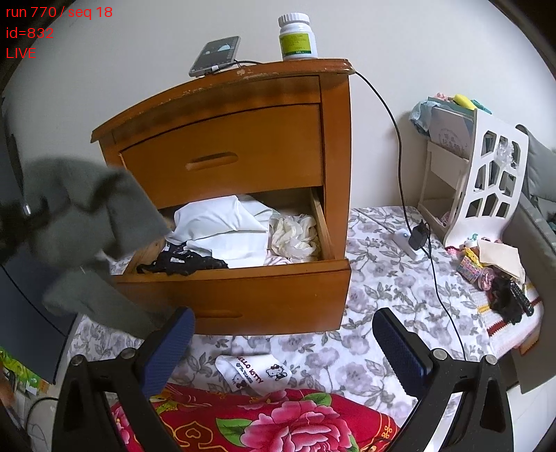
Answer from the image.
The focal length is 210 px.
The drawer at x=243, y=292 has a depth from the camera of 0.252 m.
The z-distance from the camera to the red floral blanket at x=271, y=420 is 0.199 m.
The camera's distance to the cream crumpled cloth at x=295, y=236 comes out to 0.362 m.
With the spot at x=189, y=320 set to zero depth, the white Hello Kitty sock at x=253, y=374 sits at 0.257 m.
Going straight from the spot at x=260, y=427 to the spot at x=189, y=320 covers 0.198 m.
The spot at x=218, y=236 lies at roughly 0.393 m from the camera.
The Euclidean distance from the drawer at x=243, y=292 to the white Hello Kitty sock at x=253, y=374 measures 0.225 m.
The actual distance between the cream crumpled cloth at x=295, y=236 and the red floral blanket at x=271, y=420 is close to 0.285 m.
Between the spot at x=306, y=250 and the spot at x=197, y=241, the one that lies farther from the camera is the spot at x=197, y=241.
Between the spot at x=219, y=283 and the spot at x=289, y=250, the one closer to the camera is the spot at x=219, y=283.
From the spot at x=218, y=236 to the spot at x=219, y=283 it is 0.171 m.
